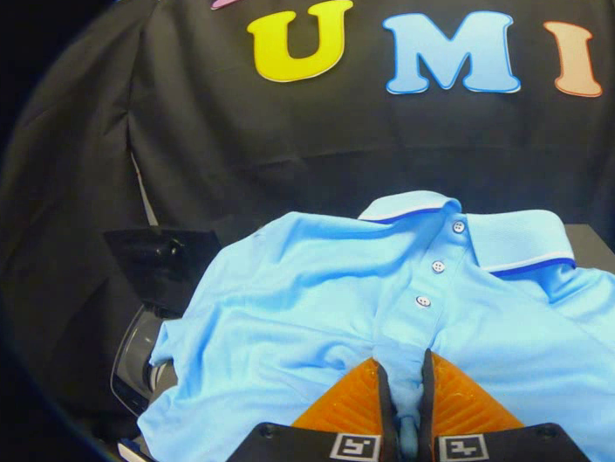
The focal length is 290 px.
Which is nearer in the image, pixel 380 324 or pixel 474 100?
pixel 380 324

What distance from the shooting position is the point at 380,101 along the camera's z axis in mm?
706

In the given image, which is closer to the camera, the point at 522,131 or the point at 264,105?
the point at 522,131

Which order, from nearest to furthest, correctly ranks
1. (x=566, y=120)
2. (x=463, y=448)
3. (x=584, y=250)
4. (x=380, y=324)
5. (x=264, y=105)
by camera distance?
(x=463, y=448) < (x=380, y=324) < (x=584, y=250) < (x=566, y=120) < (x=264, y=105)

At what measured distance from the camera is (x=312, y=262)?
0.226 metres

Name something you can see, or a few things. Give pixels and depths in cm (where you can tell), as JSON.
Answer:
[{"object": "black cloth wall", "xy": [406, 139], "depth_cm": 72.9}, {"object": "dark washing machine", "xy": [148, 331]}, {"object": "light blue polo shirt", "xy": [336, 296], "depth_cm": 19.6}]

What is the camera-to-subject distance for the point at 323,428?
0.245 ft

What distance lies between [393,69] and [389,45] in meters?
0.088

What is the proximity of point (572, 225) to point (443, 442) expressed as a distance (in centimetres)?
31.7

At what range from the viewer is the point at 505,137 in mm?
600

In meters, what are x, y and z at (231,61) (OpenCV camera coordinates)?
(-0.313, -0.606, 0.751)

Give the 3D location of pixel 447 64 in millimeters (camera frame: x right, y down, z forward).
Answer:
(313, -521, 571)

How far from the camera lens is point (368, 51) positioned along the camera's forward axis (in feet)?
2.123

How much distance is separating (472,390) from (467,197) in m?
0.792

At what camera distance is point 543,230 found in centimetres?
15.6

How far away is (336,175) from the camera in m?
0.851

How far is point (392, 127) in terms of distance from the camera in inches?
28.68

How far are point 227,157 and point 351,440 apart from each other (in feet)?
3.077
